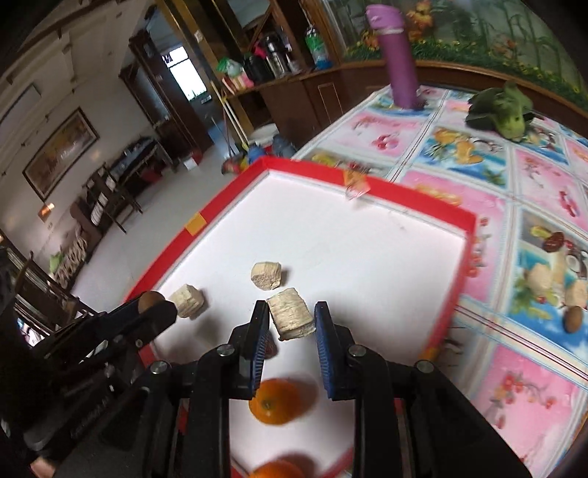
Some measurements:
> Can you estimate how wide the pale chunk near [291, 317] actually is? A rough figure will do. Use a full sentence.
For the pale chunk near [291, 317], the width is 2 centimetres.
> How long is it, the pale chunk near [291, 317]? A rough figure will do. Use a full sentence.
The longest measurement of the pale chunk near [291, 317] is around 3 centimetres.
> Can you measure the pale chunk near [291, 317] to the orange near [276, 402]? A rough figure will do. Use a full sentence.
Between the pale chunk near [291, 317] and the orange near [276, 402], the distance is 5 centimetres.
